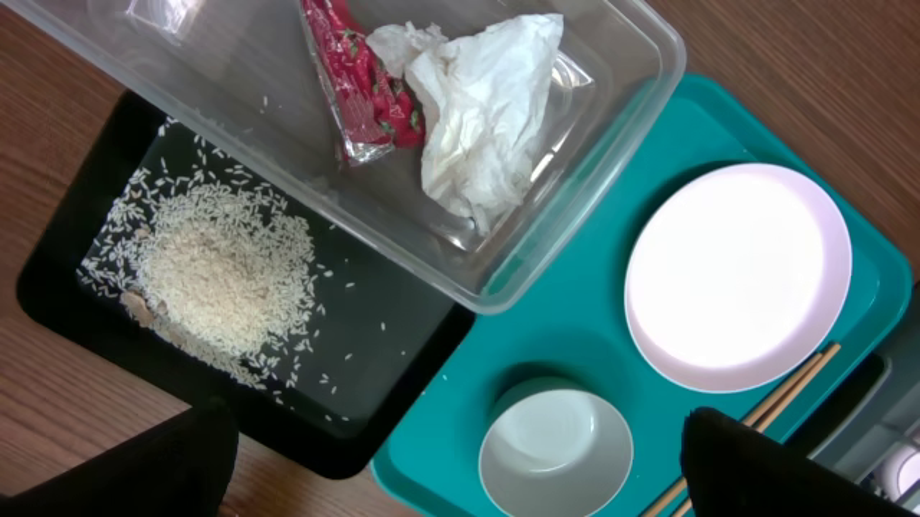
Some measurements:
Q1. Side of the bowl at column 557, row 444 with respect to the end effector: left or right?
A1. right

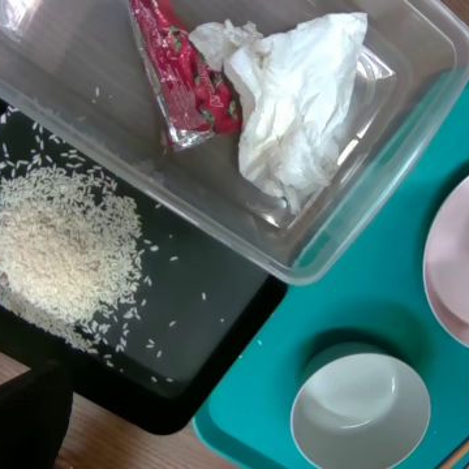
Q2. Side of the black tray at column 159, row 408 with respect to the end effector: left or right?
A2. left

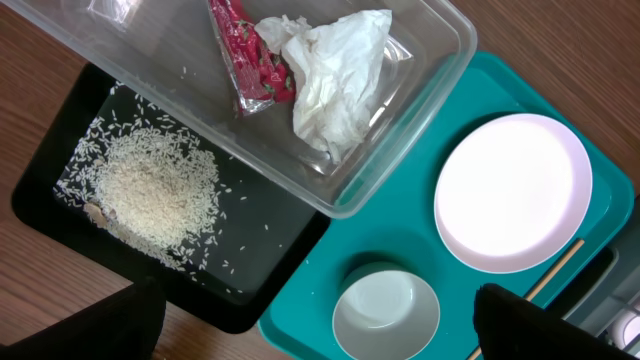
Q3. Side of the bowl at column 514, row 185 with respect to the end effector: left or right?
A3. right

